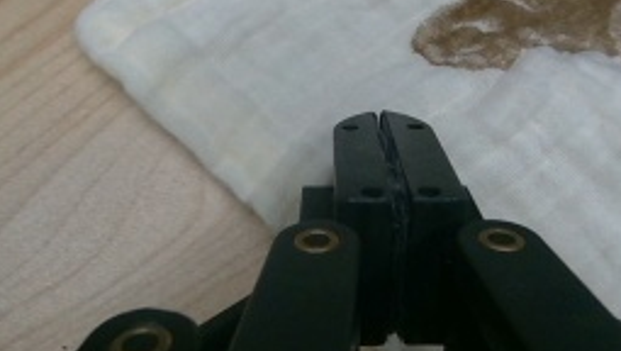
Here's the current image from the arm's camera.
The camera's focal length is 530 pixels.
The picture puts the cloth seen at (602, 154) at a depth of 114 mm.
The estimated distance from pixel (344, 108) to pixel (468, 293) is 59 mm.
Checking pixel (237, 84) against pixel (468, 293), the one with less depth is pixel (468, 293).
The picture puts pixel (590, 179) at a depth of 112 mm.
